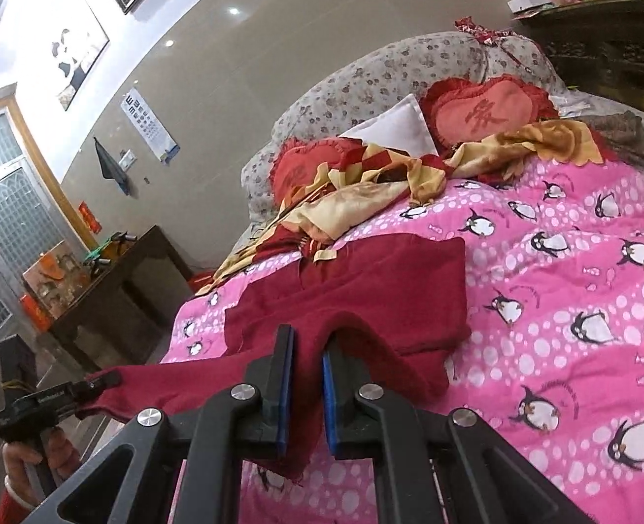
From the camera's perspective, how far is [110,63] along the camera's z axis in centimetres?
123.2

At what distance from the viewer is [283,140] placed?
1105mm

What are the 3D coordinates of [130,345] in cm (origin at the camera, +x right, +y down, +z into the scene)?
(-165.3, 73.4, 218.9)

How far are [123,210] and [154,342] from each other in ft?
4.056

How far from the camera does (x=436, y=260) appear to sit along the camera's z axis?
0.347m

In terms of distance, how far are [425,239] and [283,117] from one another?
934 mm

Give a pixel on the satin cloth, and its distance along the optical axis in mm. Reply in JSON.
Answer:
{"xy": [357, 200], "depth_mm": 547}

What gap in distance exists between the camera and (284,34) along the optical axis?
1.092 m

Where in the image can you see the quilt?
[579, 294]

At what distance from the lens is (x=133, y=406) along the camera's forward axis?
24.1 cm

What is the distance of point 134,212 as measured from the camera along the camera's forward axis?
6.096ft

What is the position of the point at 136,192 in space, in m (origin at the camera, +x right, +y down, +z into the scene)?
(-1.255, -0.471, 1.750)

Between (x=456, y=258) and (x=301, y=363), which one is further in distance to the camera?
(x=456, y=258)

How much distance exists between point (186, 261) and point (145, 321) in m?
0.935

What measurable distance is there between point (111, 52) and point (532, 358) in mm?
2244

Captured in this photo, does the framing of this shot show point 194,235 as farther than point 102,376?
Yes

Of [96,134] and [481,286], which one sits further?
[96,134]

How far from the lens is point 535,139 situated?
1.341 ft

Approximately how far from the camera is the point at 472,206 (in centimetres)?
40.0
